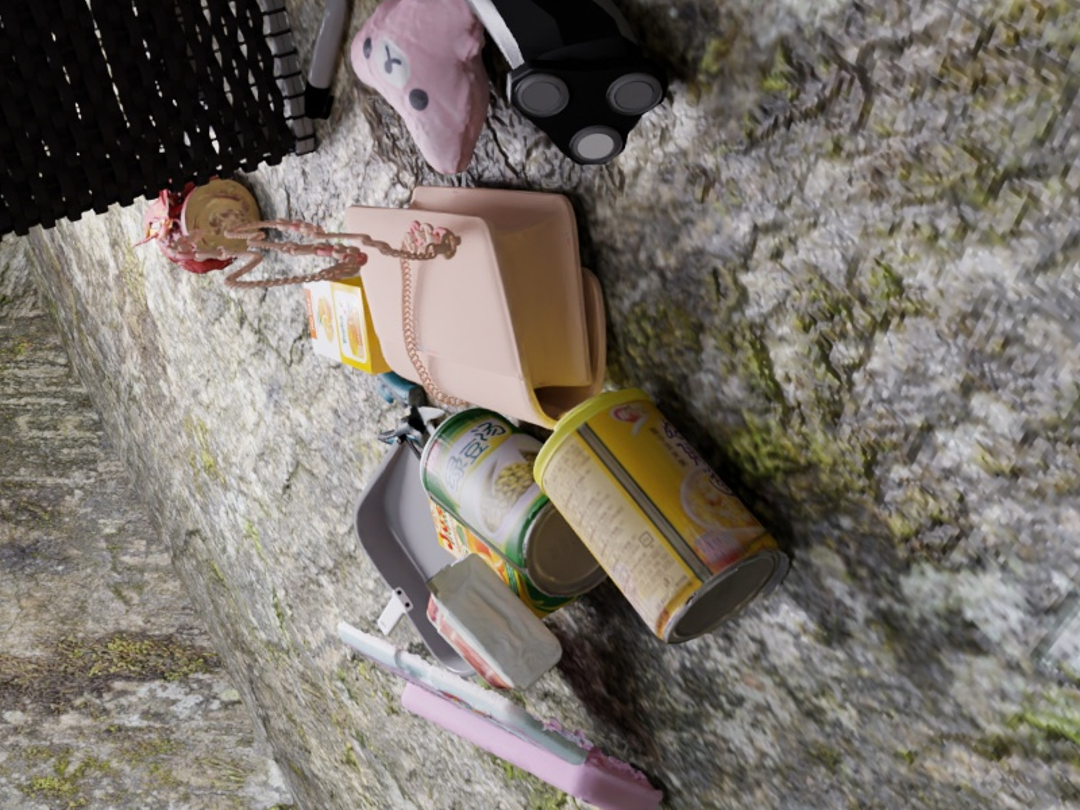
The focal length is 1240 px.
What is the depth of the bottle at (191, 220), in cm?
111.4
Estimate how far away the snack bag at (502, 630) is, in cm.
76.0
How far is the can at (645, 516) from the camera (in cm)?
56.0
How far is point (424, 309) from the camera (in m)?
0.58
